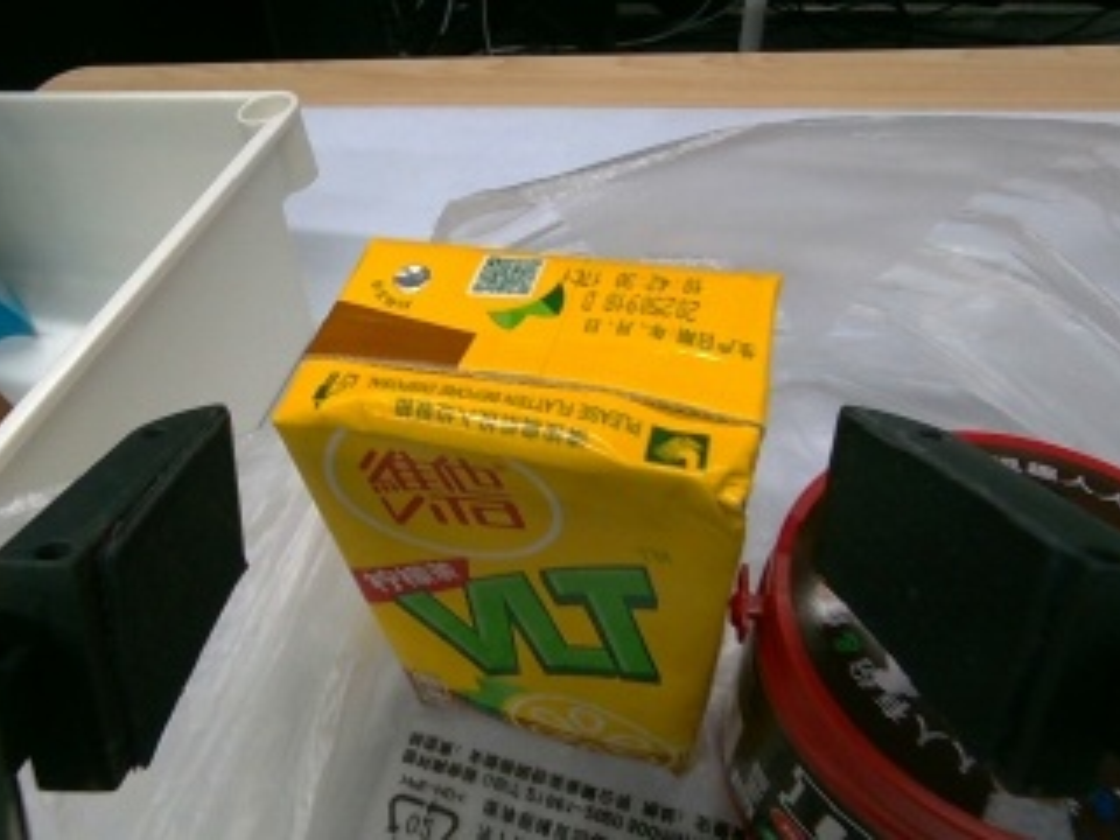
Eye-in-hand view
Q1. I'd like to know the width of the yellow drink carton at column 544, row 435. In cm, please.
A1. 6.1

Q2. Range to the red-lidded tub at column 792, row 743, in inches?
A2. 4.4

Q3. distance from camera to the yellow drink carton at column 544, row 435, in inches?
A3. 3.6

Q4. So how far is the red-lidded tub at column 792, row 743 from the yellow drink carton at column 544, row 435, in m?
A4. 0.063

